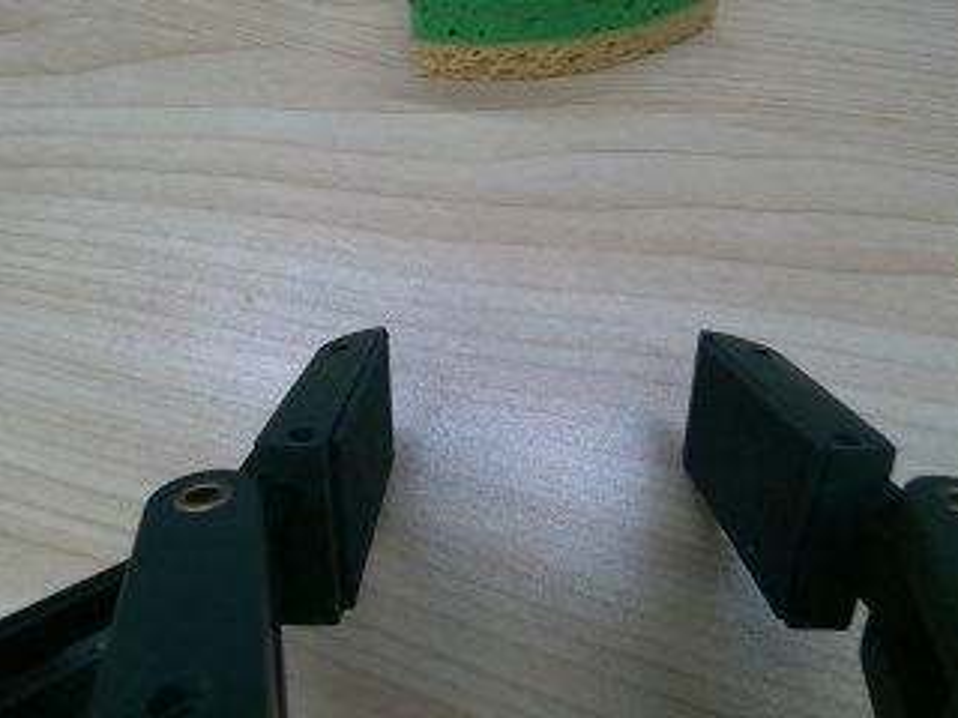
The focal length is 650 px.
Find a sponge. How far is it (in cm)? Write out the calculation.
Pixel: (558, 40)
Edge pixels: (411, 40), (681, 40)
Apparent span = 681 - 411 = 270 px
Physical span: about 6.7 cm
Depth = focal length * physical span / apparent span = 650 * 6.7 / 270 = 16.1 cm
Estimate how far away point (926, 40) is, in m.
0.17
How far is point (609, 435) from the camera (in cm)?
11.2
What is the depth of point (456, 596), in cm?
9.8
